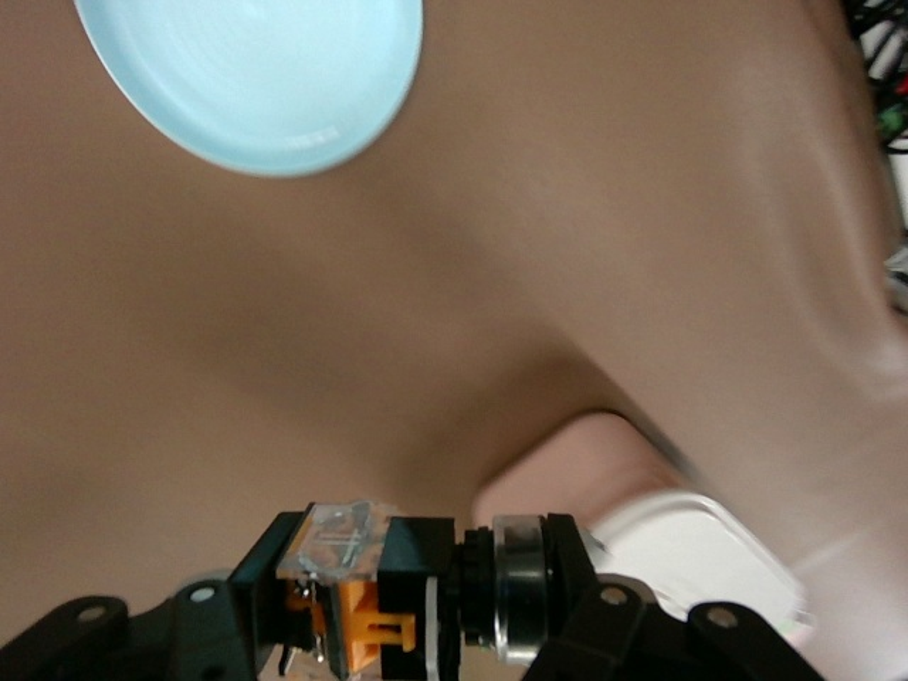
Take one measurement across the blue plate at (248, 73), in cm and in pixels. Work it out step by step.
Actual size ≈ 16.9 cm
Edges: (119, 88), (409, 88)
Size in pixels = 409 − 119 = 290 px
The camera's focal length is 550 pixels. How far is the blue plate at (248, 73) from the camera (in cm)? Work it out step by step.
Depth = focal length × actual size ÷ size in pixels = 550 × 16.9 ÷ 290 = 32.1 cm
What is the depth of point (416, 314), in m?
0.454
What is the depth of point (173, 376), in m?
0.439
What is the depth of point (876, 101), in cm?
43.7
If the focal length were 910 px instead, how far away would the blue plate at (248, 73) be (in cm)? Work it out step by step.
Depth = focal length × actual size ÷ size in pixels = 910 × 16.9 ÷ 290 = 53.0 cm
